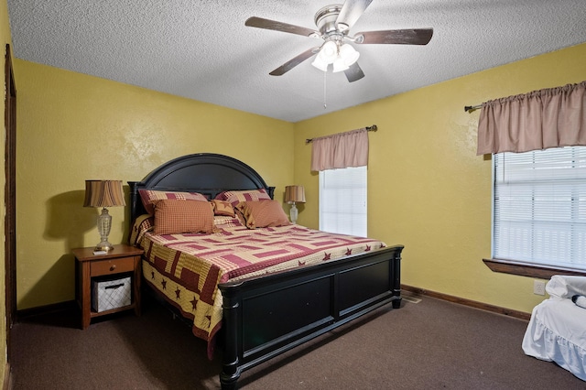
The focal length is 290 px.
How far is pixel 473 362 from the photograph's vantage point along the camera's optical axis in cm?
201

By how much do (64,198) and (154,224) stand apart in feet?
2.95

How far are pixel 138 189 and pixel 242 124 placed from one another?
68.8 inches

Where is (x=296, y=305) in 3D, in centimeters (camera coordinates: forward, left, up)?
(204, -2, -77)

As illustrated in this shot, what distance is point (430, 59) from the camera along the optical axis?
272 centimetres

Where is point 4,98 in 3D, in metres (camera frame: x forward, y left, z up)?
(1.70, 1.68, 0.56)

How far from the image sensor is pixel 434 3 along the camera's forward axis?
195 centimetres

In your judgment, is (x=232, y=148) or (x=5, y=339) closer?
(x=5, y=339)

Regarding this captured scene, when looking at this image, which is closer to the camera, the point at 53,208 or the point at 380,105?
the point at 53,208

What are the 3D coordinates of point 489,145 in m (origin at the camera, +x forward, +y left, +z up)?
(2.84, -1.91, 0.48)

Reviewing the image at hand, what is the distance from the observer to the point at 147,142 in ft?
11.3

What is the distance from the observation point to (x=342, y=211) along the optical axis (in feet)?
14.2

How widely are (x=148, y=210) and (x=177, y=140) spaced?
103 centimetres

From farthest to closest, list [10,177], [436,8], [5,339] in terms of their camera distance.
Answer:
1. [10,177]
2. [436,8]
3. [5,339]

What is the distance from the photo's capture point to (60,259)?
287 centimetres

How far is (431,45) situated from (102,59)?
9.68 ft

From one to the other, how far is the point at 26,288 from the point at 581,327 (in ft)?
14.3

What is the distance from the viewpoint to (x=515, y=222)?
2807 millimetres

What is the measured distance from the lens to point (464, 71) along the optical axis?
9.77 feet

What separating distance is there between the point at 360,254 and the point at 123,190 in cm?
247

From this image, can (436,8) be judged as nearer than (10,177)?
Yes

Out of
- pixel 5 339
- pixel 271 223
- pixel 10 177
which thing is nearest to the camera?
pixel 5 339

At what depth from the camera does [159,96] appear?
3.55m
